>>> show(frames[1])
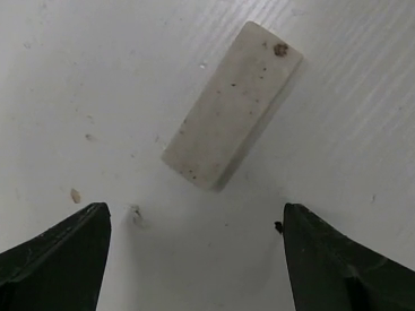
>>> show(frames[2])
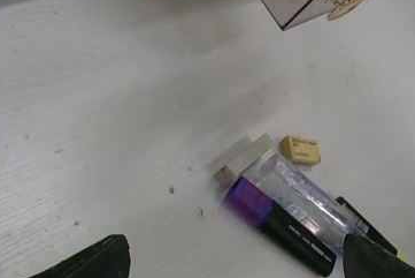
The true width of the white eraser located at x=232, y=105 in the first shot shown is 0.024 m.
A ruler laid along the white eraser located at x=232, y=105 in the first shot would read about 0.058 m.
